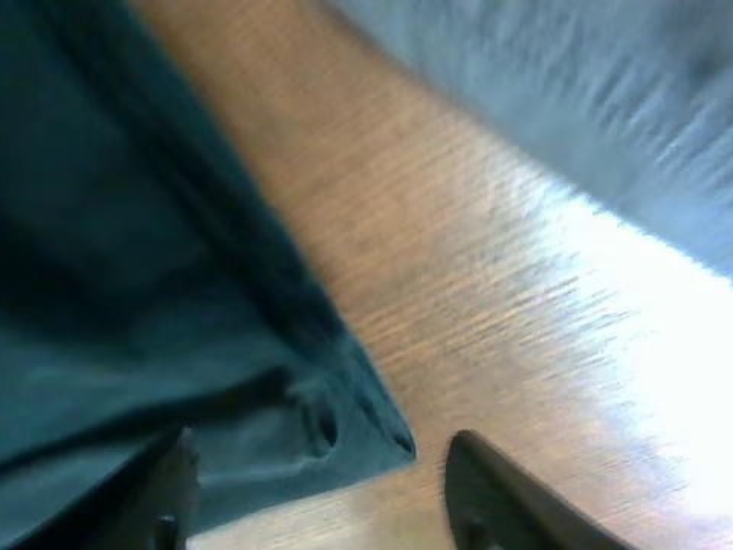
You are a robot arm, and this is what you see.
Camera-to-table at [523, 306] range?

It's about 4.7 inches away.

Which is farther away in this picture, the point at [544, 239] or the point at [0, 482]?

The point at [0, 482] is more distant.

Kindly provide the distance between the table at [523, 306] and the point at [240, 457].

Around 3.4 inches.

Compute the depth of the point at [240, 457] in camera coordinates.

Maybe 5.4 inches.

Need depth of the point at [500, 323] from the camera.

Looks like 4.8 inches.

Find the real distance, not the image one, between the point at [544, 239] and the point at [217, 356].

It comes to 3.3 inches.

